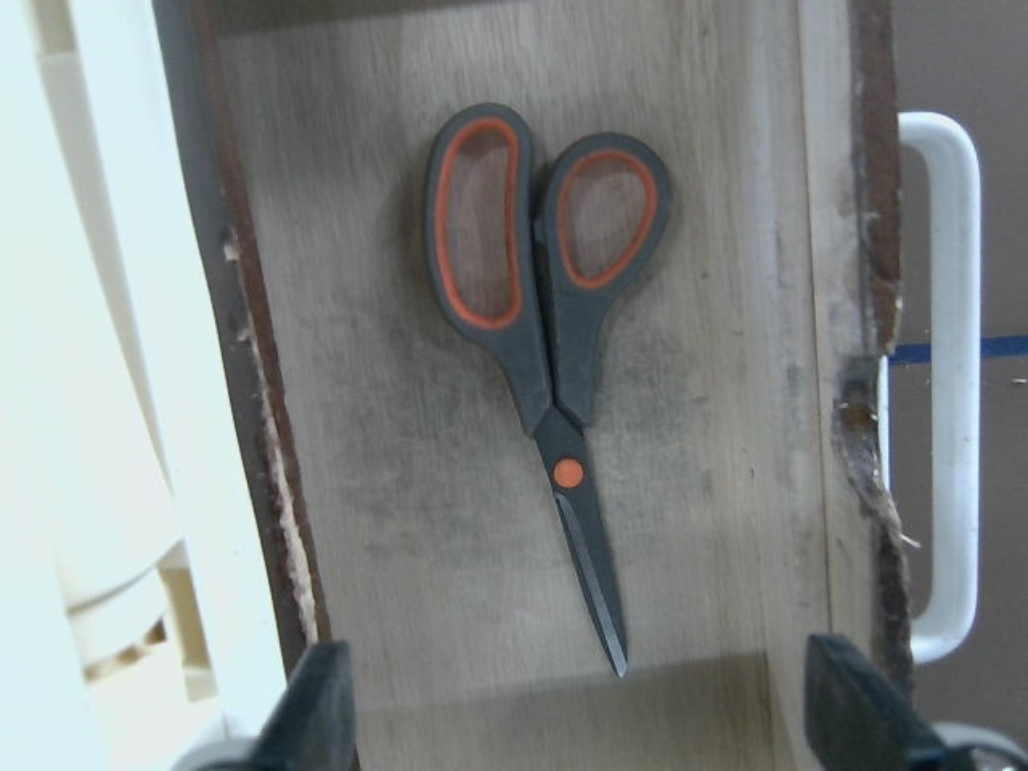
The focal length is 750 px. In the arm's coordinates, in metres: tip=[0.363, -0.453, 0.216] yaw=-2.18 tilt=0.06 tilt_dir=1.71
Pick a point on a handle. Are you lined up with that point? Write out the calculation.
Handle: at (934, 135)
Going straight down, the gripper lands at: (566, 515)
Offset right in the picture ≈ 0.102 m
Offset up in the picture ≈ 0.116 m
Picture right, in the arm's axes = (cos(yaw), sin(yaw)) = (cos(-2.18), sin(-2.18)) = (-0.572, -0.820)
Picture up, in the arm's axes = (-sin(yaw), cos(yaw)) = (0.820, -0.572)
Move = offset right × picture right + offset up × picture up = 0.102 × (-0.572, -0.820) + 0.116 × (0.820, -0.572) = (0.037, -0.150) m
Goal = tip + move = (0.363, -0.453) + (0.037, -0.150) = (0.400, -0.603) m
Distance to move = √(0.037² + (-0.150)²) = 0.154 m
Lined up (within 0.02 m)? 0.154 ≥ 0.02, so no
